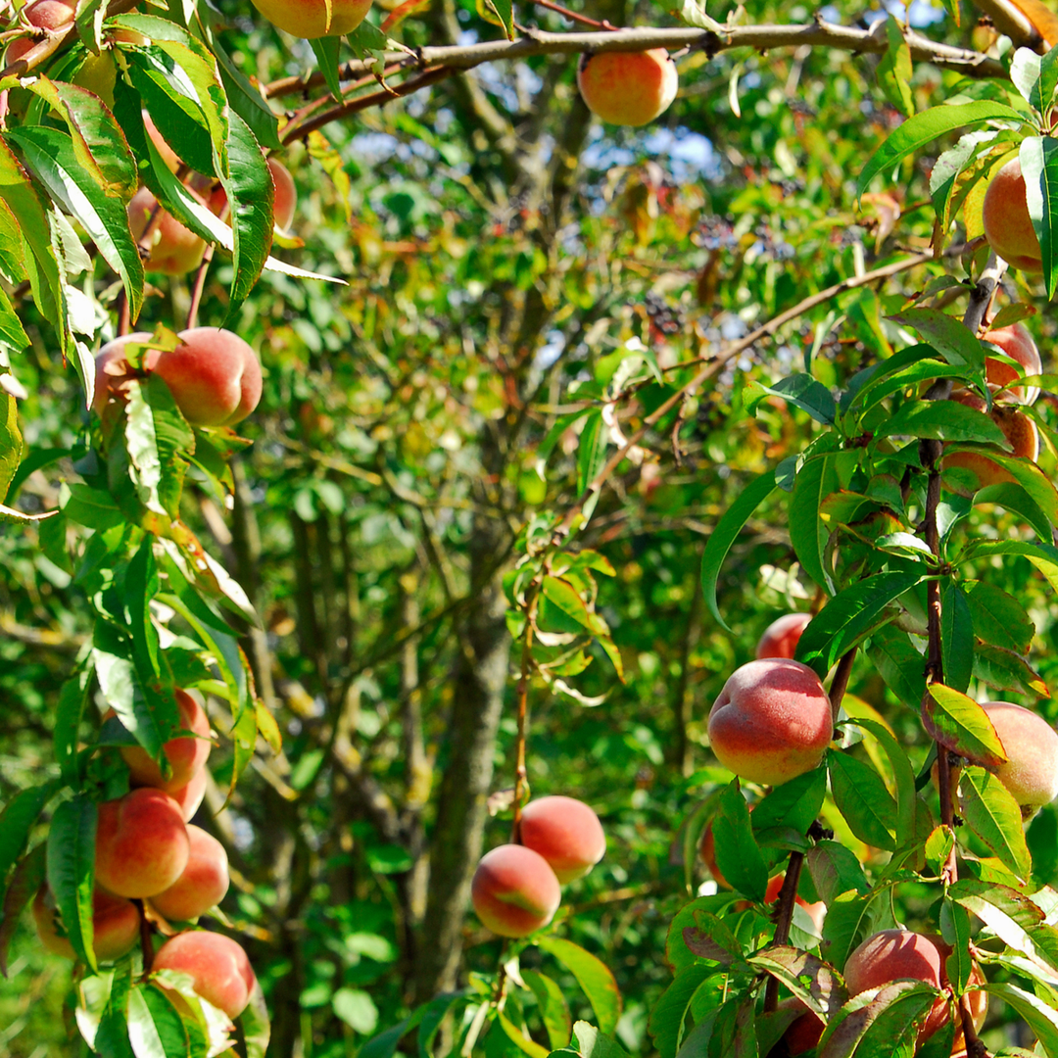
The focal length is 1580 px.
> I'd like to know the width of the green leaf at (73, 871). [cm]
2.8cm
> Before I do anything, I need to know how wide the peach at (770, 722) is. [cm]
6.8cm
> Give me the longest visible dimension of the peach cluster at (188, 373). [cm]
10.7cm
> Where along the depth axis is the peach at (770, 722), counting from the camera? [cm]
82.2cm
